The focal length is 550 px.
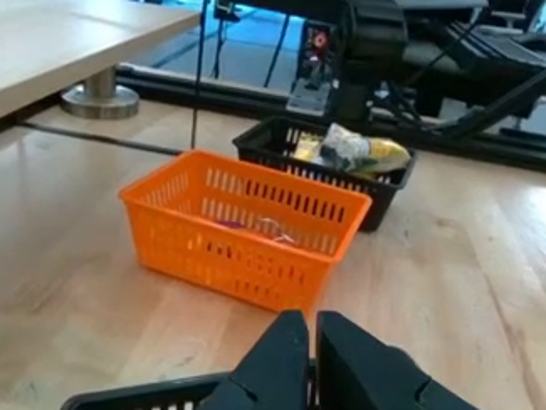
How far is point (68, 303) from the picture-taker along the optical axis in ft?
1.117

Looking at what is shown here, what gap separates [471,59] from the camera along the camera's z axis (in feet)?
3.010

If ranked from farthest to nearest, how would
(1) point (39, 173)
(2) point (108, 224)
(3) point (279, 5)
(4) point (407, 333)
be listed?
(3) point (279, 5) → (1) point (39, 173) → (2) point (108, 224) → (4) point (407, 333)

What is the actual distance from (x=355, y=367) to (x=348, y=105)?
2.173ft

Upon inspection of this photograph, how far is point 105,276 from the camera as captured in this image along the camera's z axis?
37.2 centimetres

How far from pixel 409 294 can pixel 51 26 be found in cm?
31.9

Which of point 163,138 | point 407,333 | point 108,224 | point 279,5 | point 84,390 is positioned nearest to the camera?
point 84,390

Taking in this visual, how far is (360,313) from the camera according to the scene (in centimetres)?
37.8

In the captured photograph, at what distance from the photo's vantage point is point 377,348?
3.36 inches

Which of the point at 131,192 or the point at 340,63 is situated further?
the point at 340,63

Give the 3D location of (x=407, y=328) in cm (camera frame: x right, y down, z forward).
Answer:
(9.2, 8.5, 37.0)

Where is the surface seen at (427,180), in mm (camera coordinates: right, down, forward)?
(178, -27, 634)

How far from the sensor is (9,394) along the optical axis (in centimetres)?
27.0

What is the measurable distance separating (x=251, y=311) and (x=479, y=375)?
0.150 meters

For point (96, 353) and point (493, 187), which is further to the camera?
point (493, 187)

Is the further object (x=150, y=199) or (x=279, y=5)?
(x=279, y=5)

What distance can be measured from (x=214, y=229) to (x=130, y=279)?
78 millimetres

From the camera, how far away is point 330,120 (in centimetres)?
72.4

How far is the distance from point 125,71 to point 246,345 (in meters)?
0.577

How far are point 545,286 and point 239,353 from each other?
0.279m

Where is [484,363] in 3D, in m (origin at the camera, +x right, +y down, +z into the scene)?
(0.137, 0.103, 0.349)

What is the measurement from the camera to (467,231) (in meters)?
0.526

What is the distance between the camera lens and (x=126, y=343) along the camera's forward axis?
0.315m
